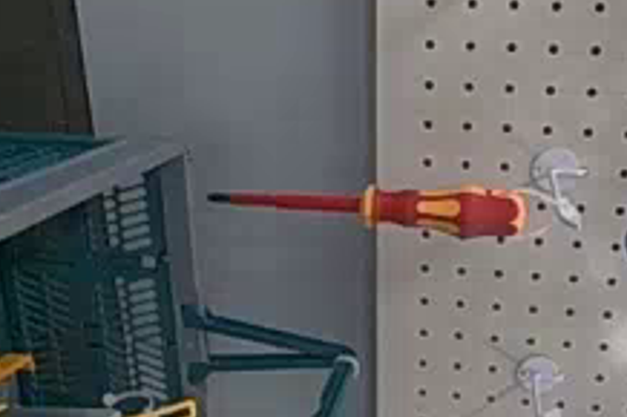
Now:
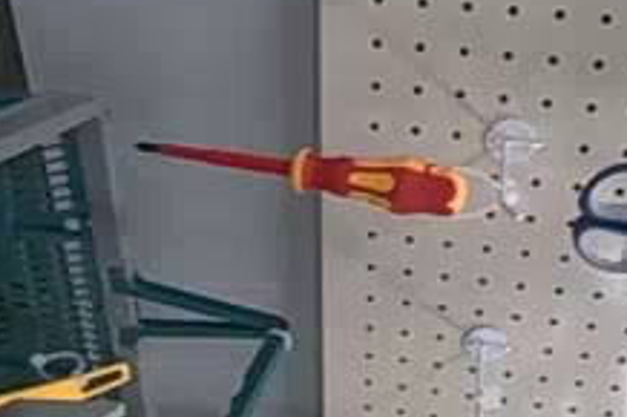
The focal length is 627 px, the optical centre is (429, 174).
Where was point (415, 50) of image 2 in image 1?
[464, 89]
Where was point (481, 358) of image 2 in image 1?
[534, 388]
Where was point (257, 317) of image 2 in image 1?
[325, 347]
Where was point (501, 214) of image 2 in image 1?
[551, 238]
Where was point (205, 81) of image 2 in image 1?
[264, 131]
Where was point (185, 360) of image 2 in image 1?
[234, 412]
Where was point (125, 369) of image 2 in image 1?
[192, 406]
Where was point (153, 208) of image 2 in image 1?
[209, 256]
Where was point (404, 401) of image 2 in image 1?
out of view
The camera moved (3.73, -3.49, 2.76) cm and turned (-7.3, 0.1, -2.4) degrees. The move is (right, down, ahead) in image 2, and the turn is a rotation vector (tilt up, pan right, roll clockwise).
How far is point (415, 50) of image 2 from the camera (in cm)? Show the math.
In image 1: (464, 89)
Lens distortion: small
Corrected for the turn = (464, 89) rotated by (7.3, -0.1, 2.4) degrees = (469, 7)
Shift in x = 469 - 415 = 54 px
Pixels from centre = 469 - 429 = 40 px
Depth = (focal length * move right - pixels from centre * move ahead) / shift = (627 * 3.73 - 40 * 2.76) / 54 = (2338.71 - 110.4) / 54 = 2228.31 / 54 = 41.3 cm
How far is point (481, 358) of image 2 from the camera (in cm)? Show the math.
In image 1: (534, 388)
Lens distortion: small
Corrected for the turn = (534, 388) rotated by (7.3, -0.1, 2.4) degrees = (522, 306)
Shift in y = 306 - 358 = -52 px
Pixels from centre = 306 - 174 = 132 px
Depth = (focal length * move down - pixels from centre * move ahead) / shift = (627 * (-3.49) - 132 * 2.76) / (-52) = (-2188.23 - 364.32) / (-52) = -2552.55 / (-52) = 49.1 cm
